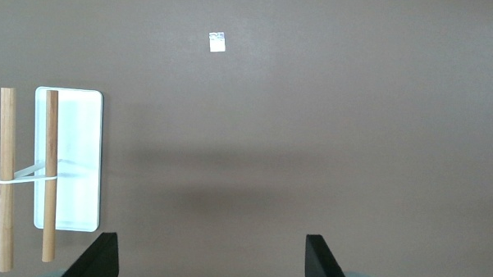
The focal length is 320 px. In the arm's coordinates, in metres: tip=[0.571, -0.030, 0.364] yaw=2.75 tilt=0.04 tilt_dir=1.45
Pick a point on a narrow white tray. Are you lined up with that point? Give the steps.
Narrow white tray: at (79, 105)
Spot straight below the gripper: (224, 129)
Gap right in the image ≈ -0.237 m
Gap up in the image ≈ 0.046 m
Image right, in the arm's axes = (cos(yaw), sin(yaw)) = (cos(2.75), sin(2.75)) = (-0.924, 0.382)
Image up, in the arm's axes = (-sin(yaw), cos(yaw)) = (-0.382, -0.924)
Move = gap right × image right + gap up × image up = -0.237 × (-0.924, 0.382) + 0.046 × (-0.382, -0.924) = (0.201, -0.133) m
Goal = tip + move = (0.571, -0.030) + (0.201, -0.133) = (0.772, -0.163) m
Length of the move = √(0.201² + (-0.133)²) = 0.241 m
Lined up (within 0.02 m)? 0.241 ≥ 0.02, so no
